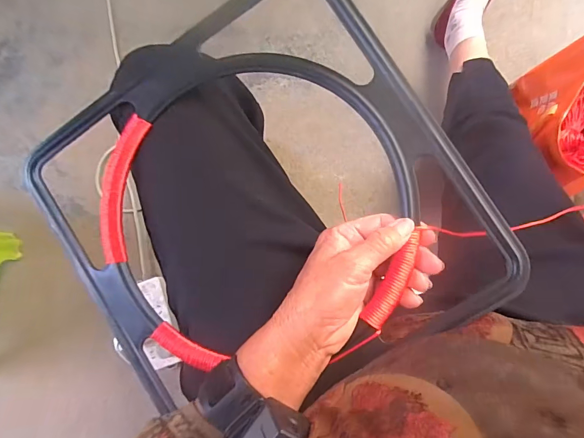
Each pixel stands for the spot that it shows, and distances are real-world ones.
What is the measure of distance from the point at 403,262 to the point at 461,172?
3.27 inches

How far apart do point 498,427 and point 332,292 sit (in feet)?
0.405

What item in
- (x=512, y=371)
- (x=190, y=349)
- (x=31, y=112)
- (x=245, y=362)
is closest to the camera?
(x=512, y=371)

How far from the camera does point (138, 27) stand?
99.8 cm

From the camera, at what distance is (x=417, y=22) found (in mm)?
866

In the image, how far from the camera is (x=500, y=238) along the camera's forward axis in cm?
26.6

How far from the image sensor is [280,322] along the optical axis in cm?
26.2

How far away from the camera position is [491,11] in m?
0.856

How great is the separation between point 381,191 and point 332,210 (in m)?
0.121

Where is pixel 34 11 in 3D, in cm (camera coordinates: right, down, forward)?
(-62.7, -51.5, 102.7)

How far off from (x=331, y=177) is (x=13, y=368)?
0.821 meters

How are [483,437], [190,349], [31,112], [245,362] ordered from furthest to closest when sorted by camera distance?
[31,112] → [190,349] → [245,362] → [483,437]

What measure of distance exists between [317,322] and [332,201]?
1.997 ft

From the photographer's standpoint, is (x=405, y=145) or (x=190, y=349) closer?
(x=405, y=145)

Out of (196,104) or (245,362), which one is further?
(196,104)

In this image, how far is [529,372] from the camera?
19.6cm

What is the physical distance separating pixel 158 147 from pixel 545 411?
33.1cm

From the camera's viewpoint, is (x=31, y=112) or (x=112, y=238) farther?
(x=31, y=112)

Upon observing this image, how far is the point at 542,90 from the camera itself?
0.605 m

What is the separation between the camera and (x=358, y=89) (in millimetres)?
301

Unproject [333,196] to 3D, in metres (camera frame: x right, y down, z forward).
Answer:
(0.102, -0.052, 0.850)

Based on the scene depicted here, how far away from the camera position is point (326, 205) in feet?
2.792

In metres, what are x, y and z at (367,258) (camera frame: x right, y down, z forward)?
(0.056, 0.028, 0.260)
